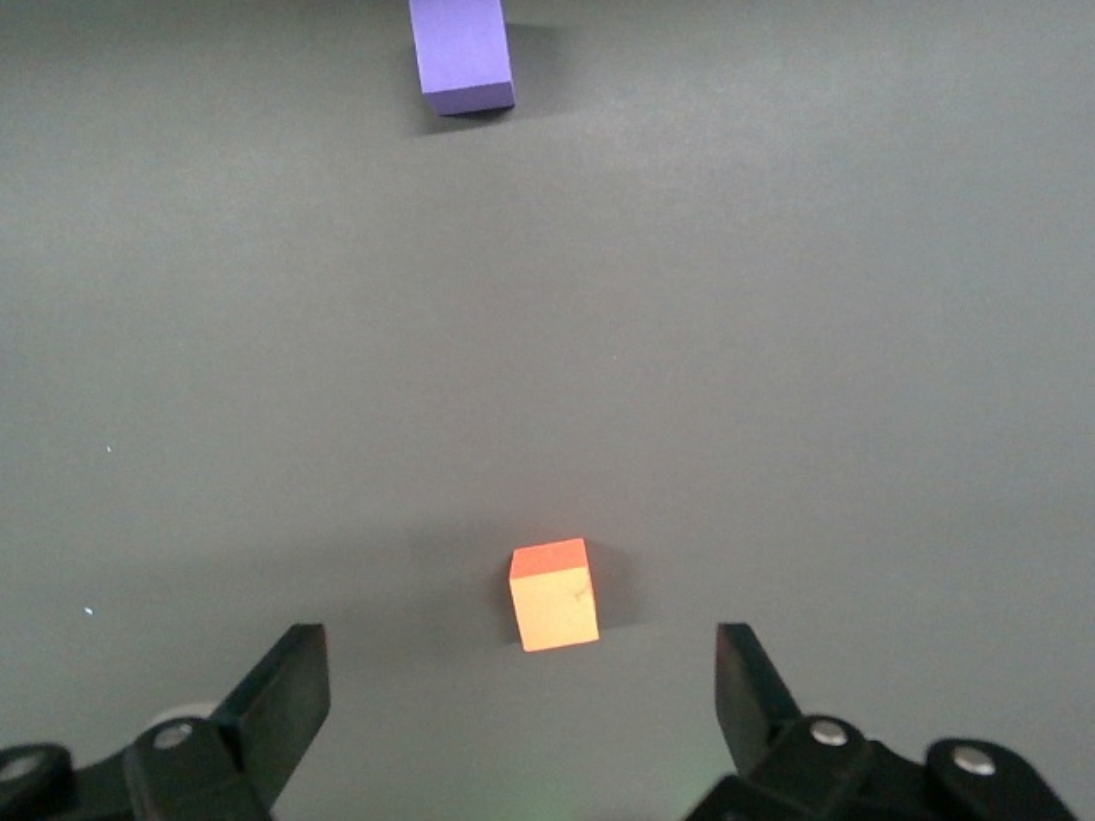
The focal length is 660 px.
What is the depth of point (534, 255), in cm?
52.4
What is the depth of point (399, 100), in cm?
50.5
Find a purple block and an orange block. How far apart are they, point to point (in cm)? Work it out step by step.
Purple block: pixel (462, 57), depth ≈ 44.5 cm
Orange block: pixel (556, 597), depth ≈ 51.2 cm
Offset in the image plane ≈ 38.9 cm
Depth offset = 51.2 − 44.5 = 6.7 cm
Distance = √(offset in the image plane² + depth offset²) = √(38.9² + 6.7²) = 39.5 cm
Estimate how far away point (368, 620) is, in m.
0.579
